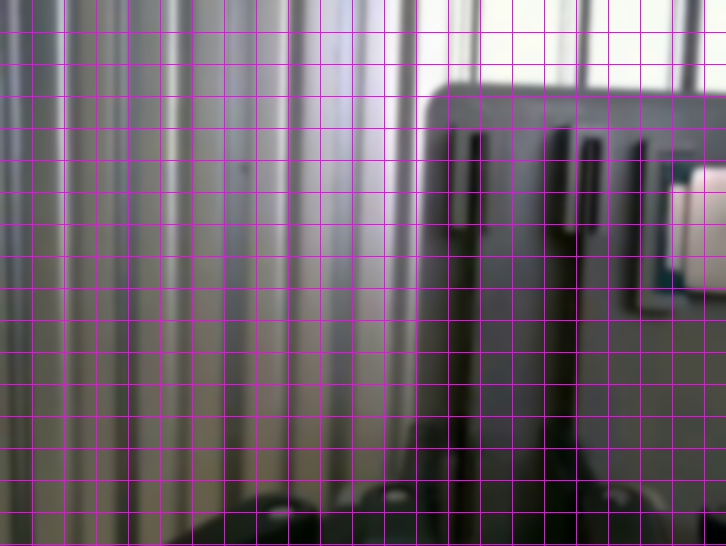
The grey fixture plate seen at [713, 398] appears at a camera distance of 23 cm.
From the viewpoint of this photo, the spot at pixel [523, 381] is 24 cm away.
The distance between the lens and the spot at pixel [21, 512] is 27 cm.
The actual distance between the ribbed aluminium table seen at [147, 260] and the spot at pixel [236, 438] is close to 7 cm.
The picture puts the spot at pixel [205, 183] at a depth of 25 cm.
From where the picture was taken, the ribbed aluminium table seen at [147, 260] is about 26 cm away.
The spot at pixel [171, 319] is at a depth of 26 cm.
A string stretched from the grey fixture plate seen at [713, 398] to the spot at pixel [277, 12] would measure 21 cm.
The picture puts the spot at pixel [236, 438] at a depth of 26 cm.
